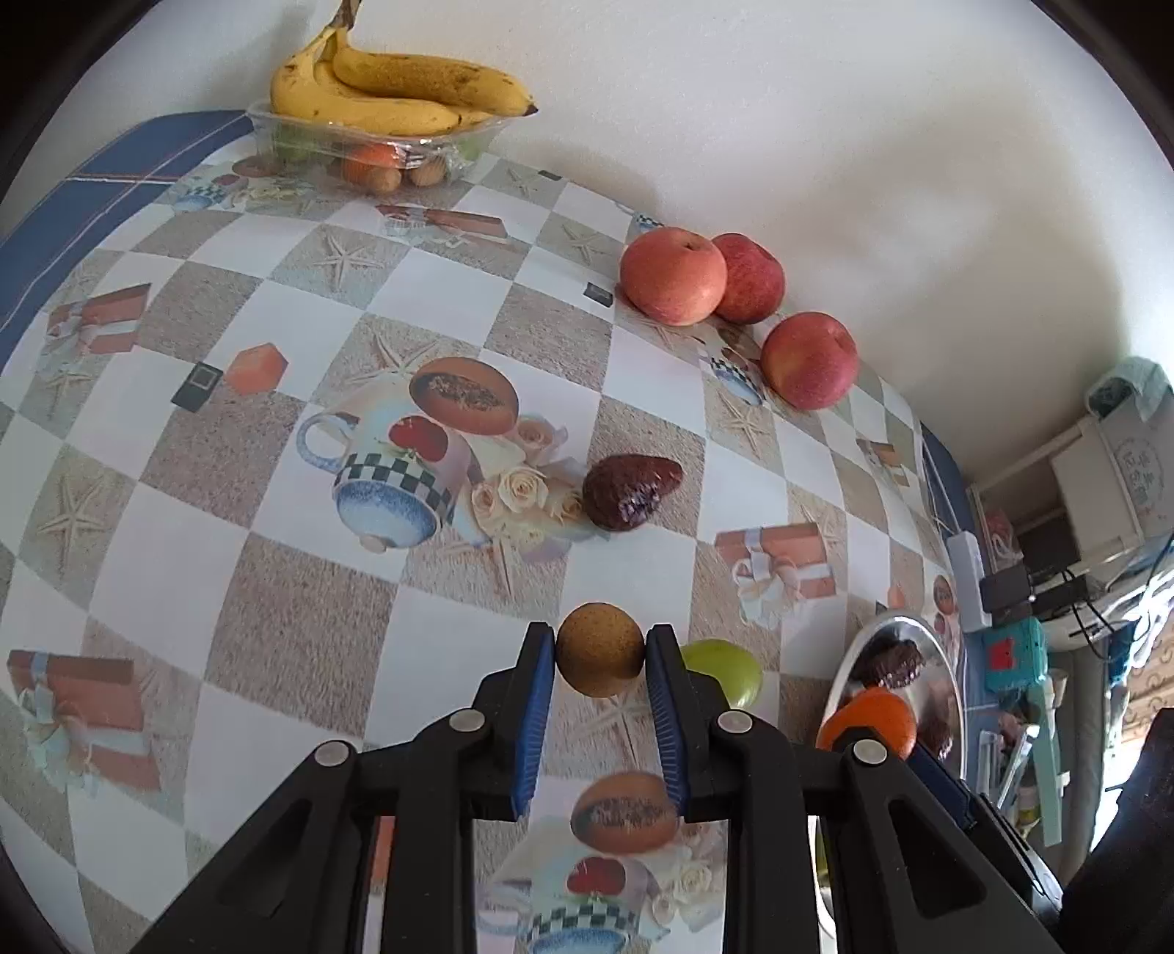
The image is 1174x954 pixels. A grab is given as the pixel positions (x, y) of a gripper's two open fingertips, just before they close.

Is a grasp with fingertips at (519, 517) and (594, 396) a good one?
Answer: No

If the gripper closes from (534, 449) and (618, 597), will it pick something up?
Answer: No

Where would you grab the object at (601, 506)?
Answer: [[616, 451], [646, 556]]

